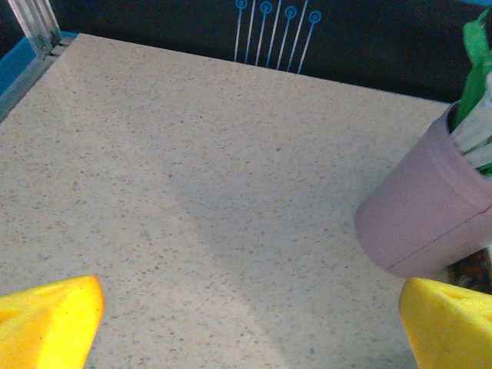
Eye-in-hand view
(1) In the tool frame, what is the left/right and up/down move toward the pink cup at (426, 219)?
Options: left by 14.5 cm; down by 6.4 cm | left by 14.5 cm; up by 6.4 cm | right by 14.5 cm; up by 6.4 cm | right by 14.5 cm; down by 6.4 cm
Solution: right by 14.5 cm; down by 6.4 cm
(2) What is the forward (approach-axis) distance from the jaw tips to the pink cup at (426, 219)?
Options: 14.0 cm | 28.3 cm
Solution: 14.0 cm
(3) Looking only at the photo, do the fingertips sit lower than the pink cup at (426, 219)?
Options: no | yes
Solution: yes
